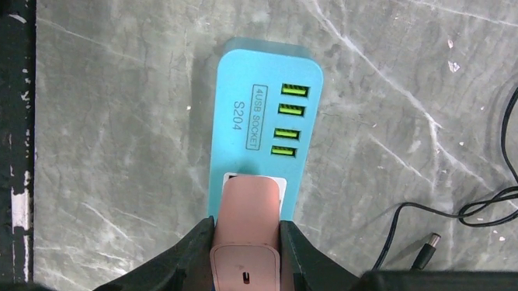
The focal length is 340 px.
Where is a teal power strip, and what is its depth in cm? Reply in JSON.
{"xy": [270, 77], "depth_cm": 15.2}
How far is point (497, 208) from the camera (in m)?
0.233
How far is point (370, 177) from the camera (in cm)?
21.6
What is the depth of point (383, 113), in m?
0.195
